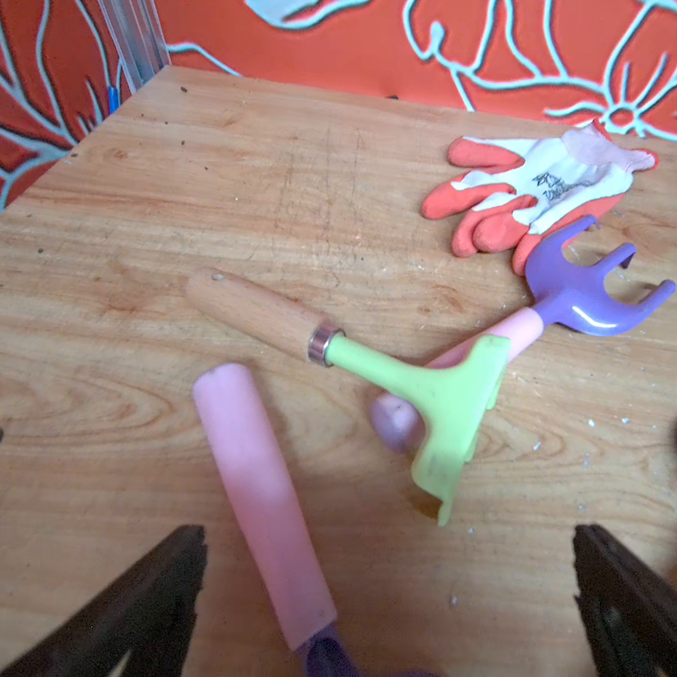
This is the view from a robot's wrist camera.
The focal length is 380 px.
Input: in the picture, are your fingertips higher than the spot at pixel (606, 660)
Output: yes
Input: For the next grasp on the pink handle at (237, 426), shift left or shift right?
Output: left
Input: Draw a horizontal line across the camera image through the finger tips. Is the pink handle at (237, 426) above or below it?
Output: above
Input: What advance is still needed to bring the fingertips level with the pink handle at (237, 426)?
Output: approximately 5.5 centimeters
